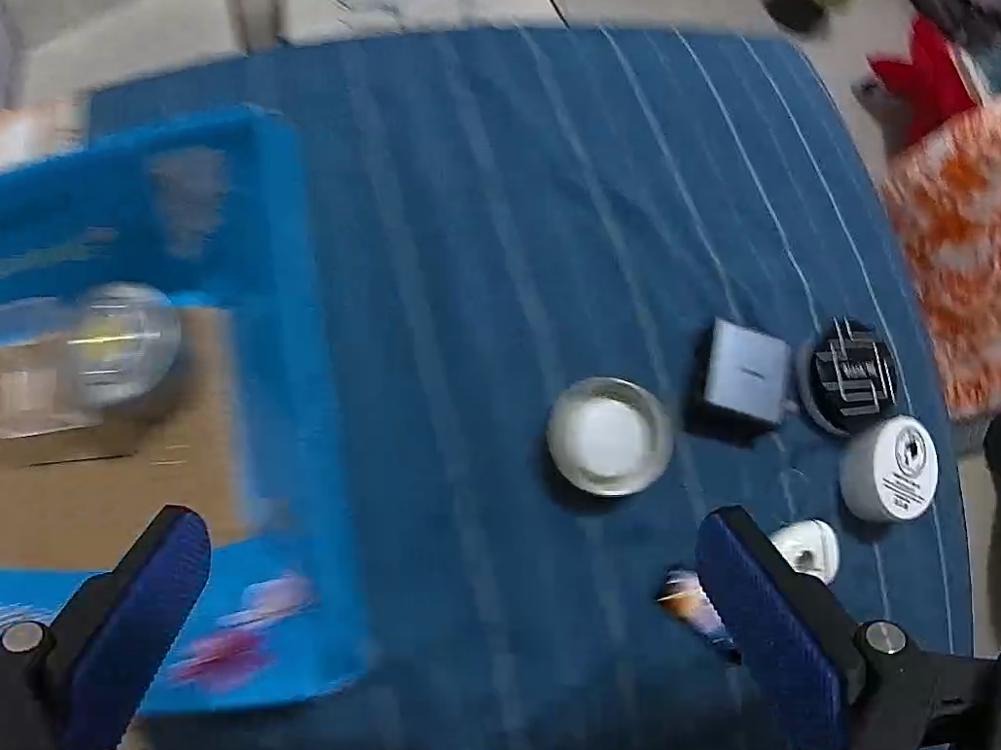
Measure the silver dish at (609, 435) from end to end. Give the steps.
Real span ≈ 6.7 cm
Opposite edges: (609, 377), (609, 498)
Apparent span = 498 - 377 = 121 px
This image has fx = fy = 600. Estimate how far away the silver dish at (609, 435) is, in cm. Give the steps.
Depth = focal length * real span / apparent span = 600 * 6.7 / 121 = 33.2 cm
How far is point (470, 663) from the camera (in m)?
0.292
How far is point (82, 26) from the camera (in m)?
0.808
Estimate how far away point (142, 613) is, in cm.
8.2
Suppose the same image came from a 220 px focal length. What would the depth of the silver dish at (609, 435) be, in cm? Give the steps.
Depth = focal length * real span / apparent span = 220 * 6.7 / 121 = 12.2 cm
